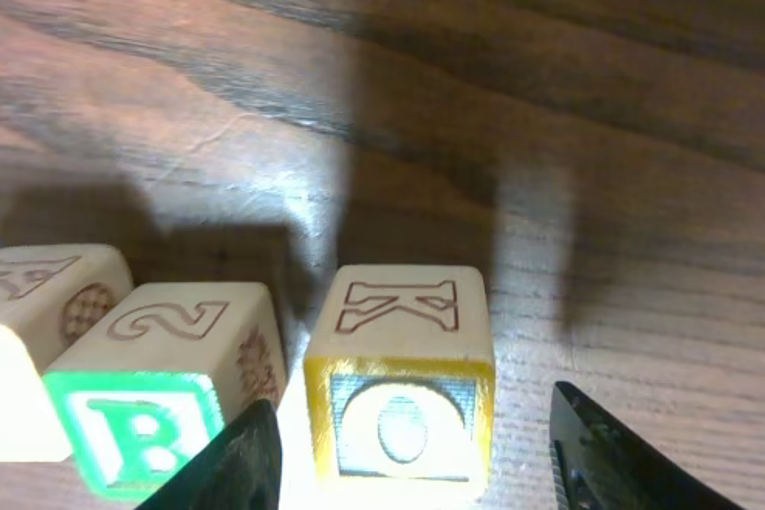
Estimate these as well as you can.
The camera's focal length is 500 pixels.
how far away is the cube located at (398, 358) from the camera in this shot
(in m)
0.075m
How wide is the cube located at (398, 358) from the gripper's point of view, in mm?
29mm
